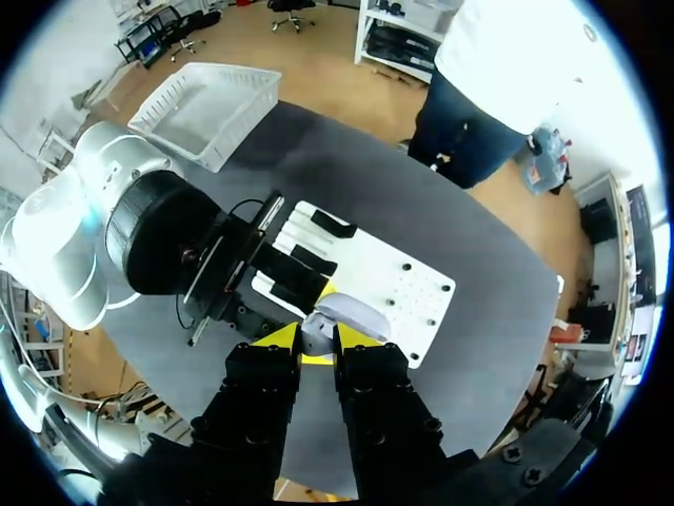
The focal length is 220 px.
### Can you see whether point [213, 250] or point [492, 233] is farther from the camera?
A: point [213, 250] B: point [492, 233]
B

### Point [240, 327] is it farther from camera than point [438, 236]?
A: Yes B: No
B

### Point [407, 112] vs point [285, 151]: is the first one nearer the camera?
A: No B: Yes
A

### Guess how far point [489, 294] is from the lens.
A: 0.33m B: 1.46m C: 0.69m
A

